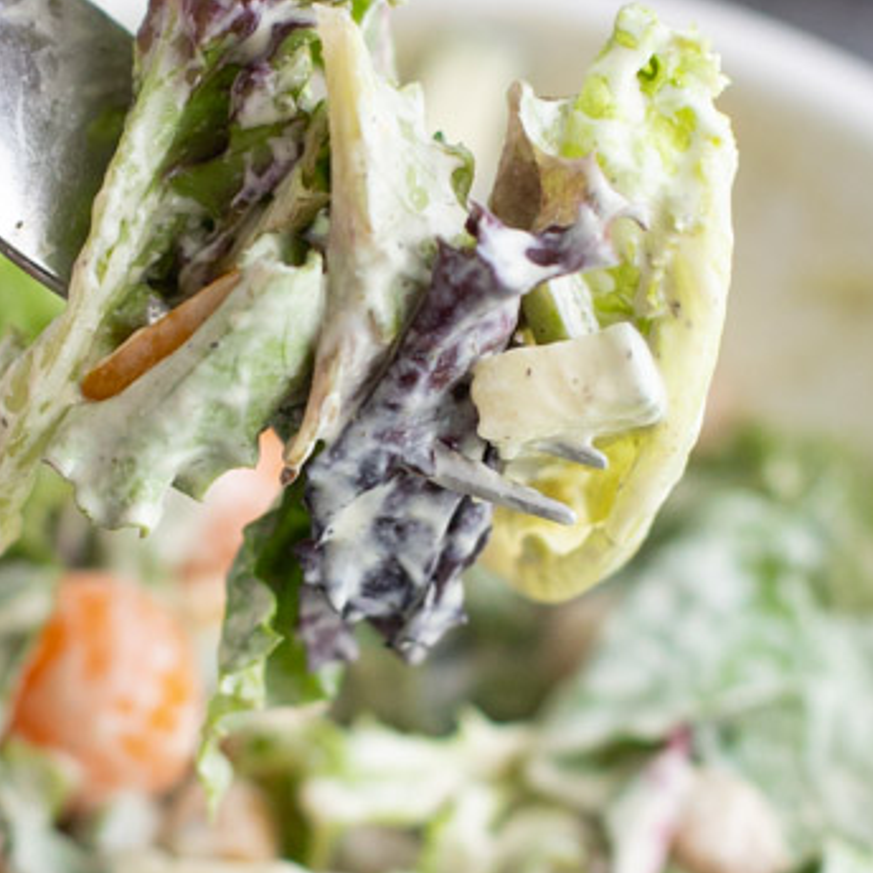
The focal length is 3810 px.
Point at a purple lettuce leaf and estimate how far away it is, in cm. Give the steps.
Pixel: (414, 450)
Edges: (328, 668), (511, 229)
Span in pixels = √((511 − 328)² + (668 − 229)²) = 476 px
Real span ≈ 4.6 cm
Depth = focal length × real span / span in pixels = 3810 × 4.6 / 476 = 36.8 cm
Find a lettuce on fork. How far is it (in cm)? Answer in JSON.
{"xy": [359, 285], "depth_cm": 35.8}
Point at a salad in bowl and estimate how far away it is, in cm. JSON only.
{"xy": [260, 798], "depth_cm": 47.6}
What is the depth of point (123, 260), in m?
0.370
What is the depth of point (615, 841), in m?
0.467
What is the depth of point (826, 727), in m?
0.488
